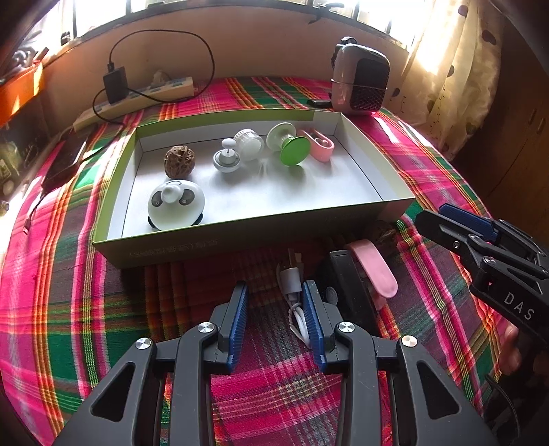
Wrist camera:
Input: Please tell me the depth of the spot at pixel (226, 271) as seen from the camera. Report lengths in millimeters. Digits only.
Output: 134
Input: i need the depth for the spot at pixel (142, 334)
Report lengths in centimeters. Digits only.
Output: 10.2
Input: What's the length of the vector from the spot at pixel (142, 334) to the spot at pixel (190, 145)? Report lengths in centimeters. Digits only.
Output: 18.9
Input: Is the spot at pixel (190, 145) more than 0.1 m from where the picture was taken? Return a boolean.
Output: true
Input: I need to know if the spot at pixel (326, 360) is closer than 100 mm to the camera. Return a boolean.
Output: true
